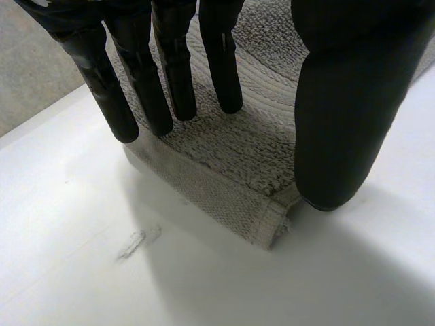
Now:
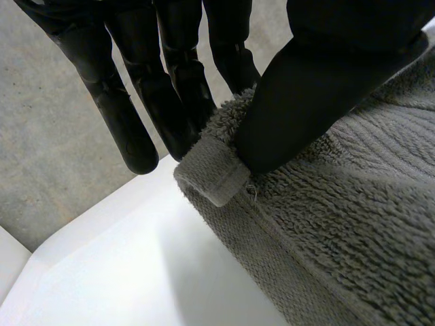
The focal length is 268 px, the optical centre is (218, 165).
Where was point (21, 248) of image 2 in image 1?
out of view
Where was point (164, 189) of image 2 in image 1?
[87, 97]
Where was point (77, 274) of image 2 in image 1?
[14, 155]
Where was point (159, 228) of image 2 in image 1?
[78, 118]
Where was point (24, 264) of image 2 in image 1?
out of view
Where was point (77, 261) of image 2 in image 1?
[14, 149]
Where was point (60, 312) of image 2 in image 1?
[1, 172]
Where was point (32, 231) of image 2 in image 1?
out of view
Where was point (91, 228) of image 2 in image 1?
[26, 131]
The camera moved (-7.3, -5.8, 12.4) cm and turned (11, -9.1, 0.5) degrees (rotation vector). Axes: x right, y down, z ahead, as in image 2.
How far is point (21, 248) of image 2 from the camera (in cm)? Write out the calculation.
Same point in image 1: out of view, so can't triangulate
Estimated depth ≈ 46.5 cm
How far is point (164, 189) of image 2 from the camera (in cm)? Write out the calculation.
Same point in image 1: (87, 97)
Lens distortion: small
Corrected for the turn = (87, 97) rotated by (-11, 9.1, -0.5) degrees = (139, 153)
Parallax in y = 153 - 189 = -36 px
Pixels from centre = 153 - 165 = -12 px
Depth = (focal length × move down - pixels from centre × move ahead) / parallax = (268 × (-5.8) - (-12) × 12.4) / (-36) = (-1554.4 - (-148.8)) / (-36) = -1405.6 / (-36) = 39.0 cm
